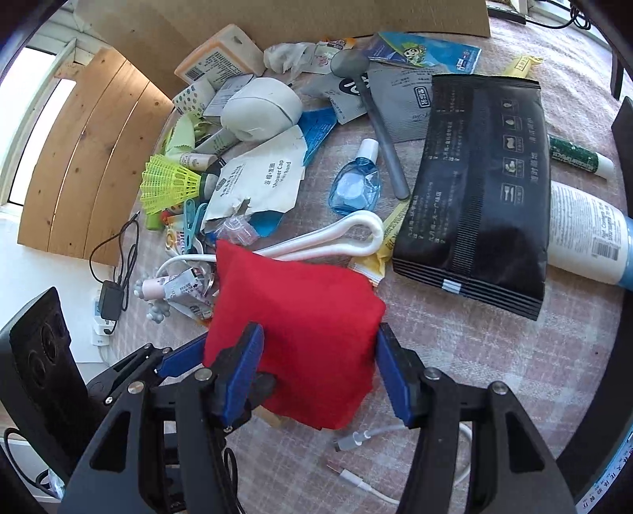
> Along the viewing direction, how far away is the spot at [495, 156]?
3.3 inches
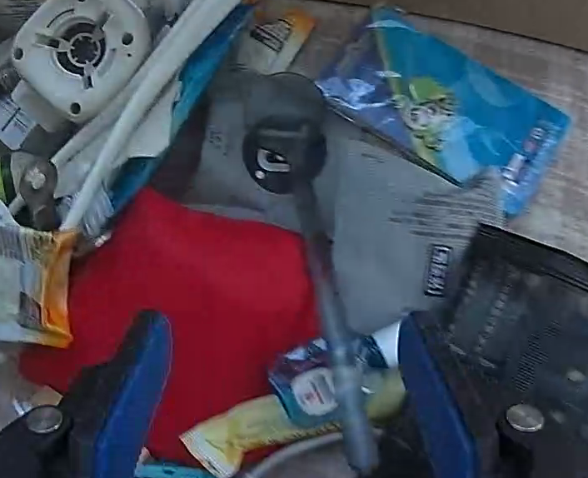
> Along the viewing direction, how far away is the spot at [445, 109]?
8.0 inches
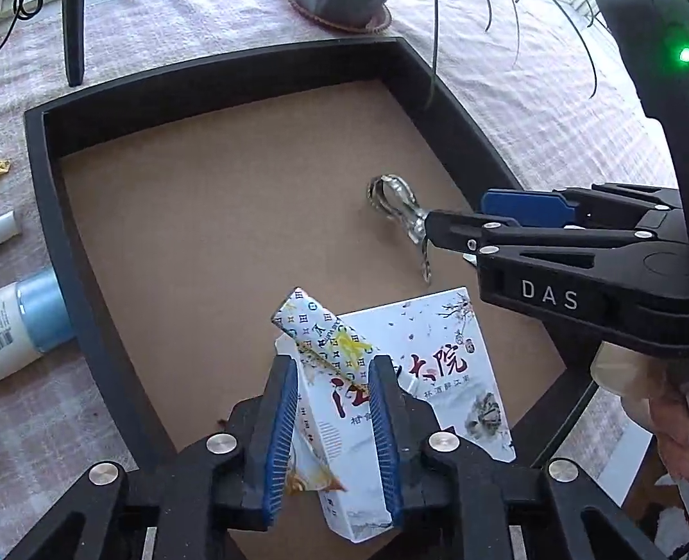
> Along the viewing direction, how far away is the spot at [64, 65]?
9.1 inches
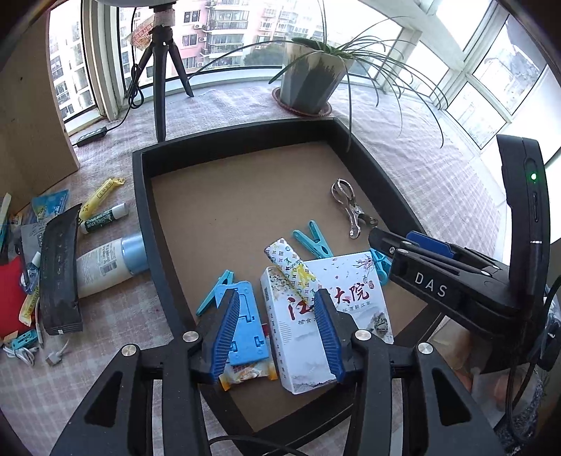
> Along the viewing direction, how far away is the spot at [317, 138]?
13.4 inches
